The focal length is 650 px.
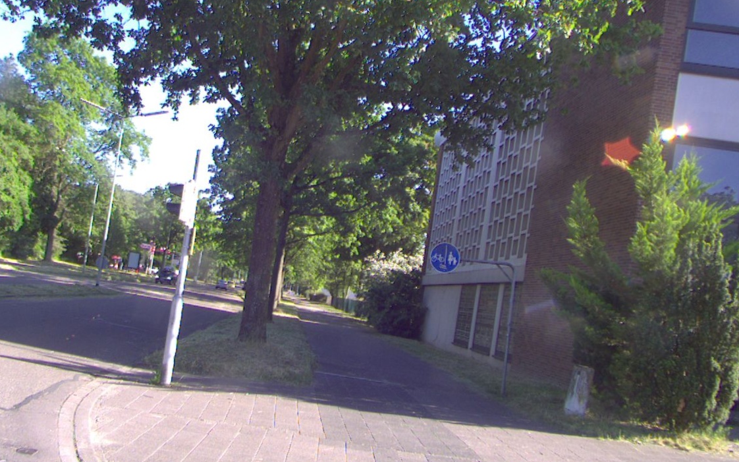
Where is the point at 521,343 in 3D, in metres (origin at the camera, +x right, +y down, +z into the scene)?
(4.14, 3.03, 18.74)

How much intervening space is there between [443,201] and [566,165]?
14.9 m

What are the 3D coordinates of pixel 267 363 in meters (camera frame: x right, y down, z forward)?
(-1.92, 2.36, 11.82)

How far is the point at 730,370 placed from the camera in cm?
1023

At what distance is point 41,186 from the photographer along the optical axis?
201 feet

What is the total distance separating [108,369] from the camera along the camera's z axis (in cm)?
991

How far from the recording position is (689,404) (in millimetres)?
10274

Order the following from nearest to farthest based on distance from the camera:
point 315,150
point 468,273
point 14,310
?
1. point 315,150
2. point 14,310
3. point 468,273

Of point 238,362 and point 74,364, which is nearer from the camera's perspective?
point 74,364

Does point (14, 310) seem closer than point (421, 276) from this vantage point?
Yes

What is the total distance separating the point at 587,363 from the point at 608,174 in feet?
15.3

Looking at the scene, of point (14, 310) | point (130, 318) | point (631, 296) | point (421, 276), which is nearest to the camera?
point (631, 296)

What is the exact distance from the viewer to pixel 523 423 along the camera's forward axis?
419 inches

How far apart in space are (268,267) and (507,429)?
605 centimetres

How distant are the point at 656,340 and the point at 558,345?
6095mm

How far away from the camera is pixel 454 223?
29.8 metres

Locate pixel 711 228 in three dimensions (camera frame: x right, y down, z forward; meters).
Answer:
(5.10, -0.01, 10.74)

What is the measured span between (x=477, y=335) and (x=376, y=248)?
91.8 feet

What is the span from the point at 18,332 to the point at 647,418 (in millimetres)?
11383

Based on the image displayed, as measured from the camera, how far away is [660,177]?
1021 cm

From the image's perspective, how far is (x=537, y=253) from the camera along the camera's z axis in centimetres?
1878

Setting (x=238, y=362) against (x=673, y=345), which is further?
(x=238, y=362)

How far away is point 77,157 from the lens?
64.7 meters
